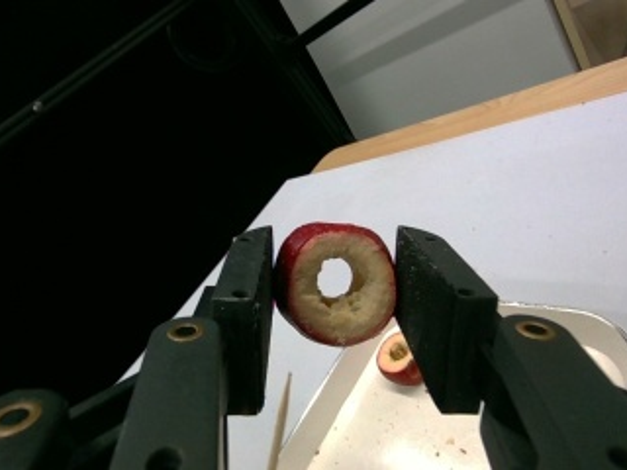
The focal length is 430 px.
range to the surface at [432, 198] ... 0.373 metres
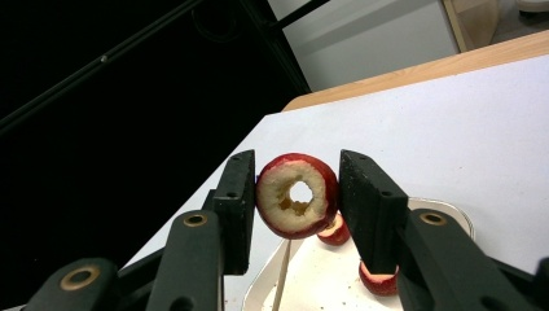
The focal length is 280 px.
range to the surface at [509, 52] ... 0.331 metres
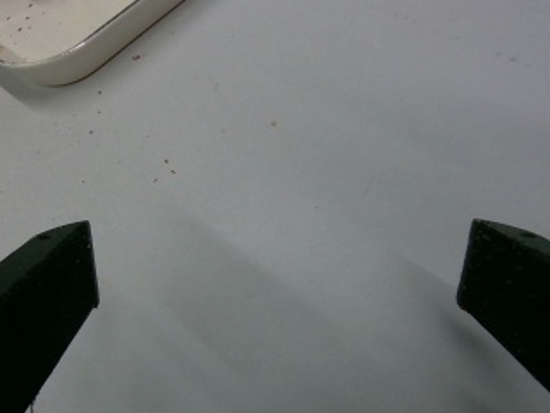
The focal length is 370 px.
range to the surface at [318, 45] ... 0.165 metres
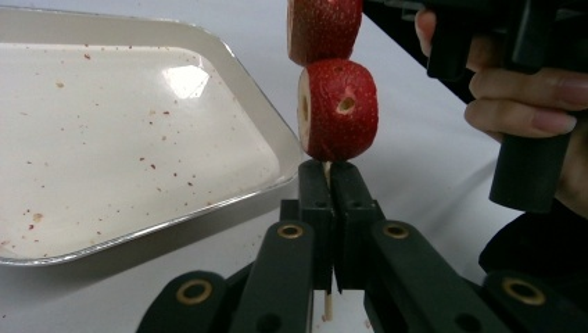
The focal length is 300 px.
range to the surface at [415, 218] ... 0.215 metres
